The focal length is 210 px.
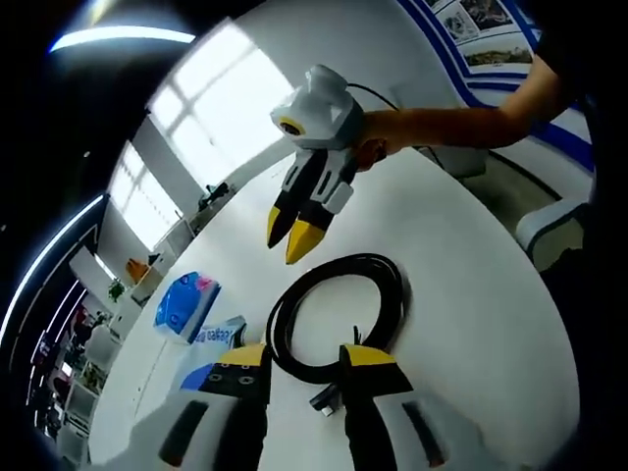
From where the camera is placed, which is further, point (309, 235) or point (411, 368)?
point (309, 235)

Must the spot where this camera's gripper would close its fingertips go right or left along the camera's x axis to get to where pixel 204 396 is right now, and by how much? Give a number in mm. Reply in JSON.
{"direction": "left", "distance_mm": 36}

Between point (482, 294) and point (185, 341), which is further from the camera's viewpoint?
point (185, 341)

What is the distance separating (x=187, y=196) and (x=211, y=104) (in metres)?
1.44

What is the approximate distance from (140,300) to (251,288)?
11.912 feet

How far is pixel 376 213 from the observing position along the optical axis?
277mm

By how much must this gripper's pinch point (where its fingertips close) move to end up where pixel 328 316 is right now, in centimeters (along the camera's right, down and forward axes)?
(1.9, 1.4, 6.7)

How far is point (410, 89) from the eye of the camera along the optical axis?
4.251ft

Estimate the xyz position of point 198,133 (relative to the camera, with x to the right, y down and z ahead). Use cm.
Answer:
(-143.9, -147.8, 208.7)

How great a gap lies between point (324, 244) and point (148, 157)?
355.1cm

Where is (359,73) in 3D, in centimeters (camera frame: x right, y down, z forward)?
(43.6, -157.3, 132.1)

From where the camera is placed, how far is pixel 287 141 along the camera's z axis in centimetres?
205.4

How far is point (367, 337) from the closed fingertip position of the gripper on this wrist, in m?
0.06

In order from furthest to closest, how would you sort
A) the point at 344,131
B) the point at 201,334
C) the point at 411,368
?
the point at 201,334 → the point at 344,131 → the point at 411,368

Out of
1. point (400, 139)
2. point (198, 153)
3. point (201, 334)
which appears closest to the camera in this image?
point (400, 139)

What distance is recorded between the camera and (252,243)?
0.46m

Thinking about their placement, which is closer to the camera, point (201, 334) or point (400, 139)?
point (400, 139)

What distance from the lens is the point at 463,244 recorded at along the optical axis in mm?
156

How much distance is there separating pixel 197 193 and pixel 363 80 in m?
2.57

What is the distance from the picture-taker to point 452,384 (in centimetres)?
8.6

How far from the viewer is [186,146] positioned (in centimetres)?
220.3

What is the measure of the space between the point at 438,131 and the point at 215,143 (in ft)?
8.76

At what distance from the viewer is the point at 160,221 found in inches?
121.67

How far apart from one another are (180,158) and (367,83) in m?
2.54

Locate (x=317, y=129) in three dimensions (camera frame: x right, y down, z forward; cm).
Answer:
(0.6, -11.2, 17.2)

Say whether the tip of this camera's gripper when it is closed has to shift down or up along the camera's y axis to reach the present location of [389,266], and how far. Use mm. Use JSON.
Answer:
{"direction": "up", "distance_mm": 35}

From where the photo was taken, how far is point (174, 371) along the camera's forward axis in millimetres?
246
